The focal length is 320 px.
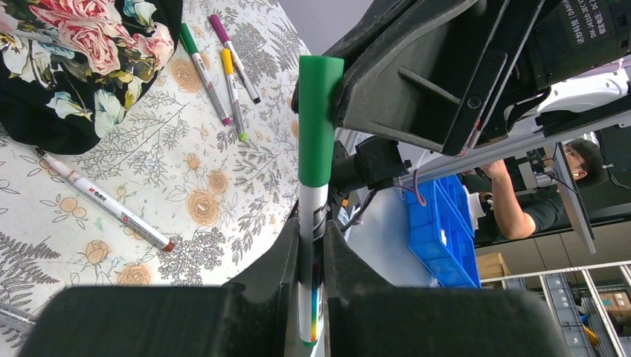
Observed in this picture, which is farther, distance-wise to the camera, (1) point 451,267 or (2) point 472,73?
(1) point 451,267

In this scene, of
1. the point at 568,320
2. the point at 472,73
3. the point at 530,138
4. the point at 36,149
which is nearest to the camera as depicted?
the point at 472,73

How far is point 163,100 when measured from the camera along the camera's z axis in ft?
1.20

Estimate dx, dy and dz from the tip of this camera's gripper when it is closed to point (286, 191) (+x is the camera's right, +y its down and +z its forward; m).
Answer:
(-0.045, -0.004, 0.345)

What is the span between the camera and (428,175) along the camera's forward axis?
872mm

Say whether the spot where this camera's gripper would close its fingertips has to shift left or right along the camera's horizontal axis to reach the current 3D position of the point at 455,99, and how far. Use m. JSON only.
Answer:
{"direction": "right", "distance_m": 0.065}

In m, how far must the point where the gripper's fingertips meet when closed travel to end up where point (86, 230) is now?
0.22

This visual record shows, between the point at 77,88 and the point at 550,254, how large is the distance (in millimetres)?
4987

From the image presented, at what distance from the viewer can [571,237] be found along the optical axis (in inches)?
155.29

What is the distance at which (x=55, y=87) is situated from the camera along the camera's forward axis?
0.24m

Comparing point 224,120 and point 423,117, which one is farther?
point 224,120

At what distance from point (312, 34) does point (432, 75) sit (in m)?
0.68

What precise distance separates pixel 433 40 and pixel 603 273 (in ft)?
15.58

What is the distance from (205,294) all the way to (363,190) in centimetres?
68.7

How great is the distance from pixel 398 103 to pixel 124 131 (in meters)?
0.30

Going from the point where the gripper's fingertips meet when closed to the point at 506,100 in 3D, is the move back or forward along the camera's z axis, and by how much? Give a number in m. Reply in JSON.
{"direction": "forward", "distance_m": 0.098}

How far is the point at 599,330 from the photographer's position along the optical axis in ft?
10.73

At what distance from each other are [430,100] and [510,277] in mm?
4701

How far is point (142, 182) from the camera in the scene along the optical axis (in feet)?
1.03

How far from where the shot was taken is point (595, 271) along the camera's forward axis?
3561 mm

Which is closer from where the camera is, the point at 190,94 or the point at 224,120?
the point at 190,94

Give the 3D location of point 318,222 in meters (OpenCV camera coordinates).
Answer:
(0.000, 0.015, 0.115)

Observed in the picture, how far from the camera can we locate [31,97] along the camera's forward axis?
23.1 cm

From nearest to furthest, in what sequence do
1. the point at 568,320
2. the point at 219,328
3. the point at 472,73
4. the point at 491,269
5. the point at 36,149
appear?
the point at 219,328, the point at 472,73, the point at 36,149, the point at 568,320, the point at 491,269

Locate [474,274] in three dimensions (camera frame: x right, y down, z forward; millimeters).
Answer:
(484, 286, 979)

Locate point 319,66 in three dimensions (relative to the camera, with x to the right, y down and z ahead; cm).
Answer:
(0.1, -3.2, 9.0)

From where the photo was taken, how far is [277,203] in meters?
0.47
